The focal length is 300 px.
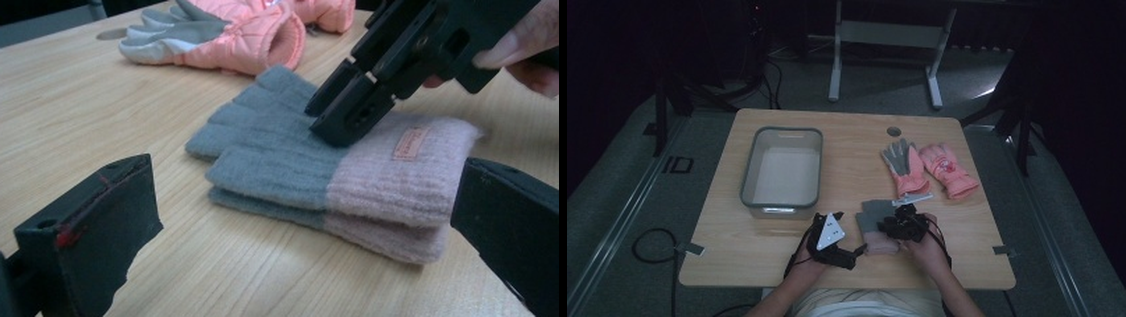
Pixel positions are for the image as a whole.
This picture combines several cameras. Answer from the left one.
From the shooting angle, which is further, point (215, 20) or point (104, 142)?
point (215, 20)

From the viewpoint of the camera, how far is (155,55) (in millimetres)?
304

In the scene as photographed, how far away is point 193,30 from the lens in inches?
11.72

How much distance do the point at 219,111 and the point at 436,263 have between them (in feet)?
0.509

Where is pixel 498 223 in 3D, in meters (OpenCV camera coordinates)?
(0.051, 0.015, 0.070)

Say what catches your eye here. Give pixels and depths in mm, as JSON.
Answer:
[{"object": "gloves", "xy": [329, 178], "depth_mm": 149}]

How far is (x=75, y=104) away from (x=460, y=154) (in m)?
0.292

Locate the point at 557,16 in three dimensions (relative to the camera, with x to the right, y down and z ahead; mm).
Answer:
(117, -60, 128)

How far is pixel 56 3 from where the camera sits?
1.305 metres

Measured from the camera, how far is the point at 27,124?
9.43 inches

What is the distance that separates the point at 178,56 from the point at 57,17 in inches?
55.84

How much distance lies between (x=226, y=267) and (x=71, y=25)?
1.566 metres

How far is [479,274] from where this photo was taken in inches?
5.28

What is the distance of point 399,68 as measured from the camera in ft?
0.430

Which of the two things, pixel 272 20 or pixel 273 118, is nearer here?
pixel 273 118

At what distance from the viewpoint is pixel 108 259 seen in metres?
0.070

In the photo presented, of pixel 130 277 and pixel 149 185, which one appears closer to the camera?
pixel 149 185

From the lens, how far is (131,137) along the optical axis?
221 mm
